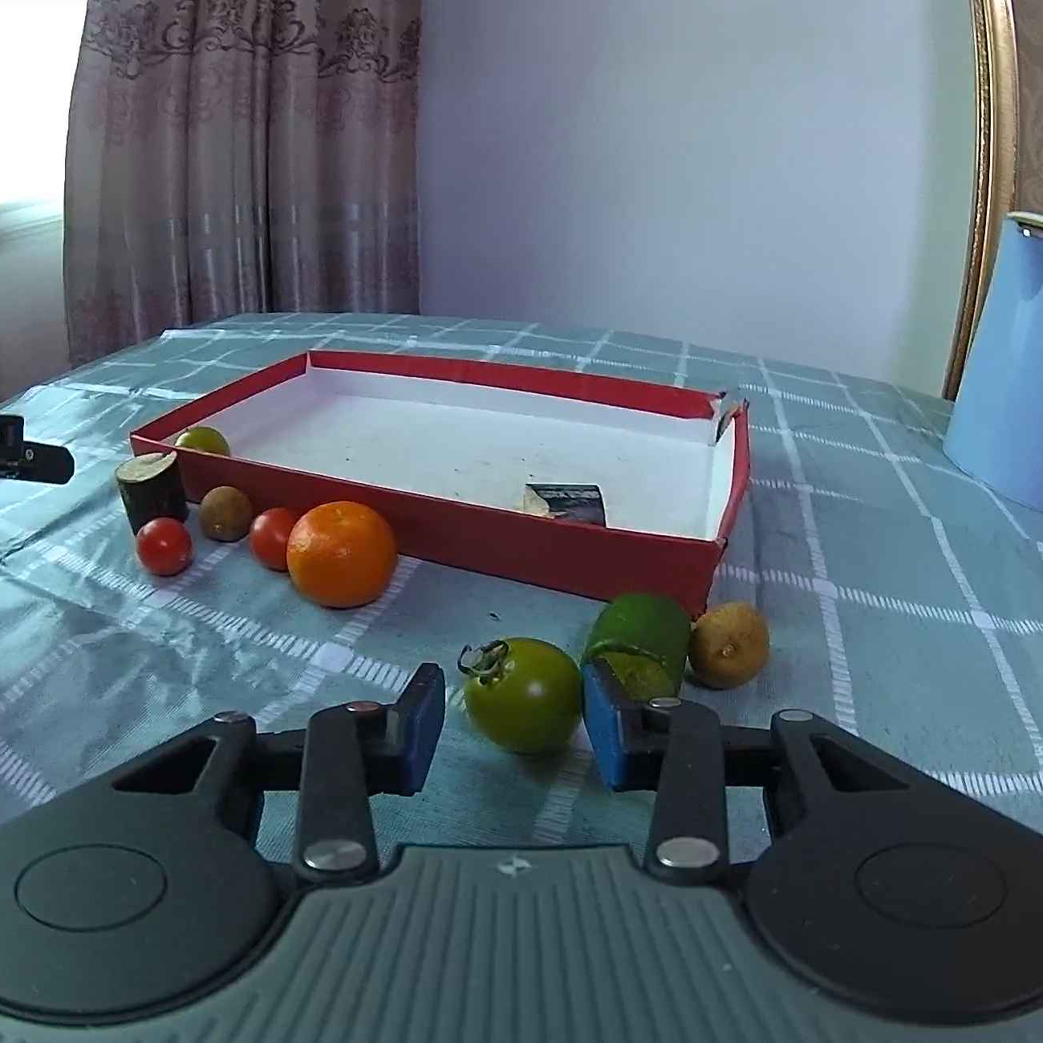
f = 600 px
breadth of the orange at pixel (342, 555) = 43 millimeters
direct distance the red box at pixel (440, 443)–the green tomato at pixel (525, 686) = 248 millimeters
